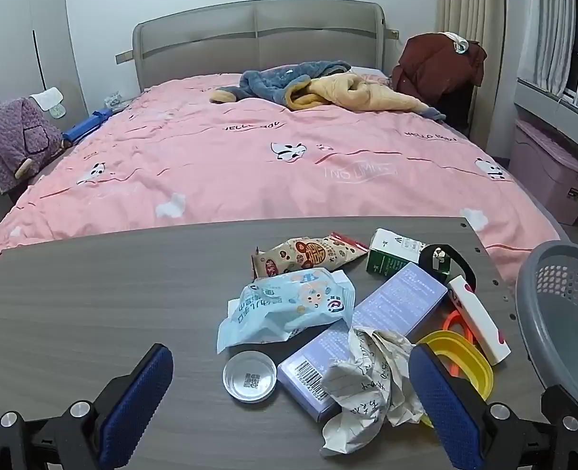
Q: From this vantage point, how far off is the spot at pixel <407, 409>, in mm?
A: about 146 mm
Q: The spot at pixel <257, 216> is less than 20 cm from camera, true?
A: no
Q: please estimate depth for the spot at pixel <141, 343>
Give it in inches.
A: about 8.9 in
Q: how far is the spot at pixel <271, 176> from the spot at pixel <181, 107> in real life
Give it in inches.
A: about 34.8 in
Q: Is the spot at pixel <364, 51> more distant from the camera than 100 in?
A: no
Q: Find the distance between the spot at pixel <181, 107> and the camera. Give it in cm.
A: about 117.0 cm
